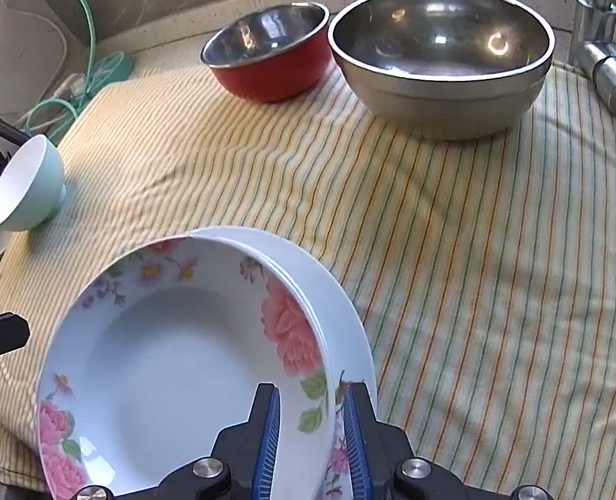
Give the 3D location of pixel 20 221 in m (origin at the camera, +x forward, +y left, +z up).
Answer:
(0.306, 0.284, 0.038)

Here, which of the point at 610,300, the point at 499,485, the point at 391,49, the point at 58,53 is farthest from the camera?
the point at 58,53

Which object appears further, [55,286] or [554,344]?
[55,286]

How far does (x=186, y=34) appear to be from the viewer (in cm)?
52.0

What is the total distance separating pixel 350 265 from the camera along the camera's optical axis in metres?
0.216

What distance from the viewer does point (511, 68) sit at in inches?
8.07

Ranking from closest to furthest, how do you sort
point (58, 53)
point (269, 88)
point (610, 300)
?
point (610, 300)
point (269, 88)
point (58, 53)

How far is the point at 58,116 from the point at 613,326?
699 mm

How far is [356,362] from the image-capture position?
6.34 inches

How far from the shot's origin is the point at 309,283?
0.181 m

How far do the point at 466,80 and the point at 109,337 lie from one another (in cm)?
23.8

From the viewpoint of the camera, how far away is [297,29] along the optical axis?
306mm

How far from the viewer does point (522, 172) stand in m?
0.213

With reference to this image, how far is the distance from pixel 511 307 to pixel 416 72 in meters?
0.174

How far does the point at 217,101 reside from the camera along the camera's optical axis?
1.115ft

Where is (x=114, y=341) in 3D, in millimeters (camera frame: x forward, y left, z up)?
(200, 114, -51)

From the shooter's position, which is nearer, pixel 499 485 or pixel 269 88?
pixel 499 485

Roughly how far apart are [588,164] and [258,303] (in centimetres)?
22.7

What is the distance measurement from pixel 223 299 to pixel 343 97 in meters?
0.190

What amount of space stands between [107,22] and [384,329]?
69.0cm

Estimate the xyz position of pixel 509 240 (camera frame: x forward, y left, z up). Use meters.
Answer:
(0.196, -0.113, 0.008)

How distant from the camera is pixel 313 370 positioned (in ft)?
0.487

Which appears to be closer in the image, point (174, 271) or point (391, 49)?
point (174, 271)
